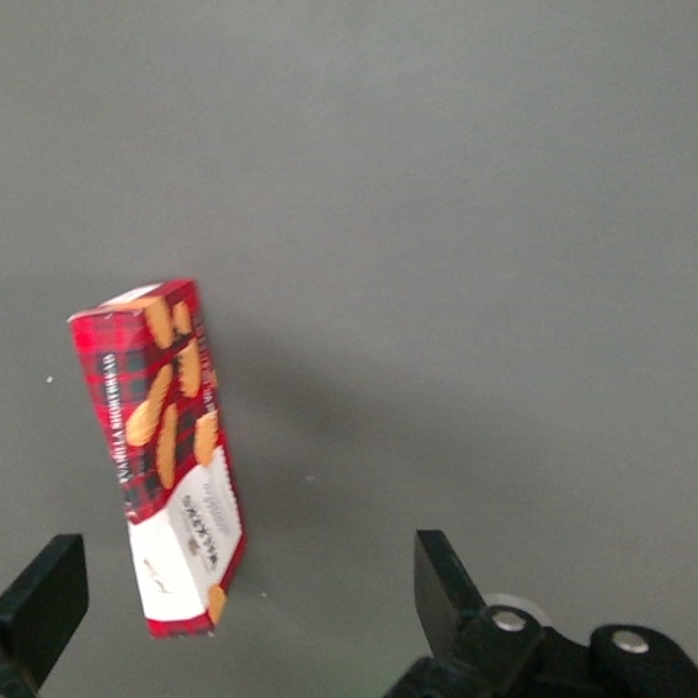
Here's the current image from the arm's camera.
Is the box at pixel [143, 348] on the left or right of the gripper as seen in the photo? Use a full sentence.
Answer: To center on the box at pixel [143, 348], the arm must translate left.
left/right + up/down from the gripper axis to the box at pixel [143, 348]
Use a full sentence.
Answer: The sideways and vertical offset from the gripper's axis to the box at pixel [143, 348] is 2.6 inches to the left and 1.2 inches up.
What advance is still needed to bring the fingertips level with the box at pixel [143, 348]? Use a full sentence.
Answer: For the fingertips to be even with the box at pixel [143, 348], the arm must advance 6.2 inches.
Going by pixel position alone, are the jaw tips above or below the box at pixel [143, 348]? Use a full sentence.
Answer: The jaw tips appear below the box at pixel [143, 348] in the photo.
